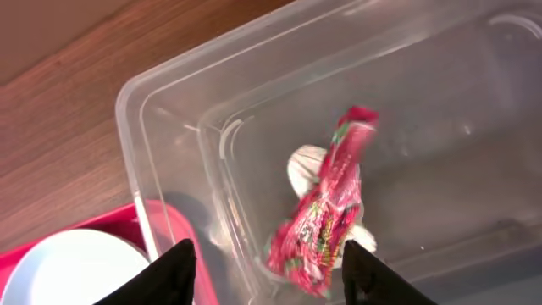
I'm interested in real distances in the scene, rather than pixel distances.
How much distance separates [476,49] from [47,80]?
0.406 meters

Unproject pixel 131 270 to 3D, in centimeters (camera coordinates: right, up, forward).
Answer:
(-11.9, -10.3, 23.7)

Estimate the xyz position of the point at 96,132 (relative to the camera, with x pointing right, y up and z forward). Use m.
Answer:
(-0.172, 0.019, 0.274)

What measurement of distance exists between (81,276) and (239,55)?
25.5cm

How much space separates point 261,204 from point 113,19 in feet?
0.789

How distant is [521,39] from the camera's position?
0.689ft

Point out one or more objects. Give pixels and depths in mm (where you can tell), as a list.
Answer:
- clear tub (170,127)
- red-and-white snack wrapper (322,207): 173 mm

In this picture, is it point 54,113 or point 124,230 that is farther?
point 54,113

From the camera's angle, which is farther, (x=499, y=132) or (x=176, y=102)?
(x=499, y=132)

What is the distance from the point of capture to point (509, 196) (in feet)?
0.675

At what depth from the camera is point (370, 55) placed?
227 millimetres

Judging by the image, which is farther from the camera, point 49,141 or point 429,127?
point 49,141

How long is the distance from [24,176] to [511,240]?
448 millimetres

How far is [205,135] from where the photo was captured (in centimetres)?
24.3

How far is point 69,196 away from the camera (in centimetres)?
27.5

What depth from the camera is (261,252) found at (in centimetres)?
23.4

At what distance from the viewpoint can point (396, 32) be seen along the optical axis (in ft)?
0.715

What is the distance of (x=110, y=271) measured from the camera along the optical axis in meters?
0.247
